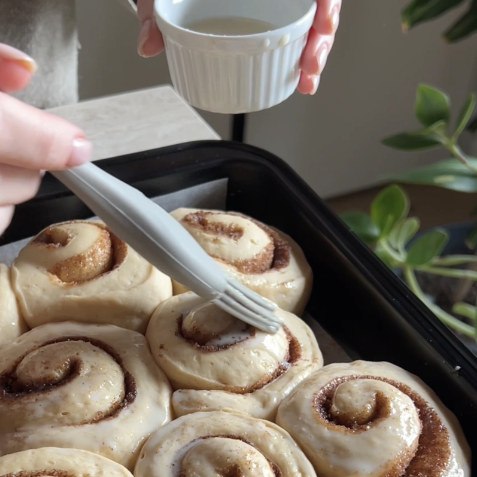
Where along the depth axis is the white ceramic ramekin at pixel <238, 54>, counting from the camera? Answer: roughly 50.1 cm
